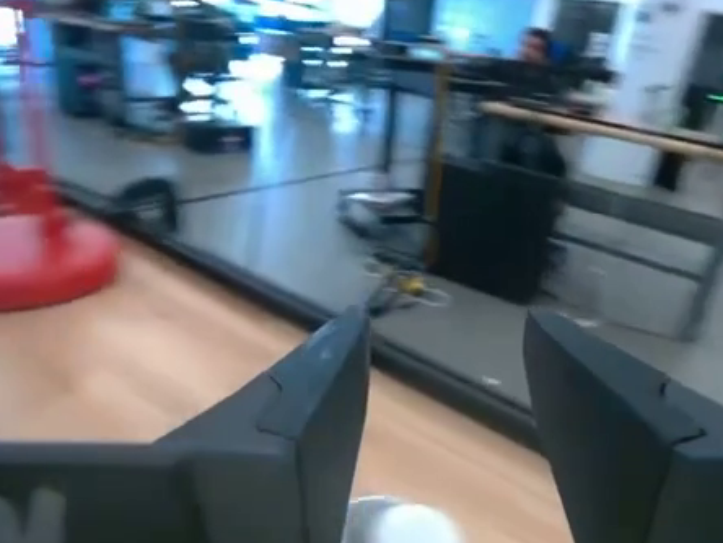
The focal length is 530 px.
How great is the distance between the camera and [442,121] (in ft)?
8.365

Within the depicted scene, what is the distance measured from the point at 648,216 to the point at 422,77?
1.310 metres

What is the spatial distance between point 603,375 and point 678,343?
2.541 m

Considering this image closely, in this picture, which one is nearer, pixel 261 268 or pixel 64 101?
pixel 261 268

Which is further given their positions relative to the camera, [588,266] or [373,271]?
[588,266]

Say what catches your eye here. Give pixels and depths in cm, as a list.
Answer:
- white cap [403, 535]: 15.6 cm

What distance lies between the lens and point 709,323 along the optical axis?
2.399 metres

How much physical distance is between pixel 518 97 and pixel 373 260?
1.097 meters

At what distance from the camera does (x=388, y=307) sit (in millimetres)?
2234

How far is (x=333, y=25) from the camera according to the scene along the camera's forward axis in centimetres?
488.0

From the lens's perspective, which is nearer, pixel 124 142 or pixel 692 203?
pixel 692 203

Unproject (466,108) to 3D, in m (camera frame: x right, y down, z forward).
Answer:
(0.546, -0.838, 2.687)

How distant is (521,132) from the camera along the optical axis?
261.1 centimetres

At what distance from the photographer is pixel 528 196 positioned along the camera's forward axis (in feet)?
7.436

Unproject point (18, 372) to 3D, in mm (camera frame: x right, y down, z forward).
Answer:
(-225, 67, 366)

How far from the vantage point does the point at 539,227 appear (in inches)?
89.71

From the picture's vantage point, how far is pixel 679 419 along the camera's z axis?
60 millimetres

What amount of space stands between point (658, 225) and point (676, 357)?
57.2cm
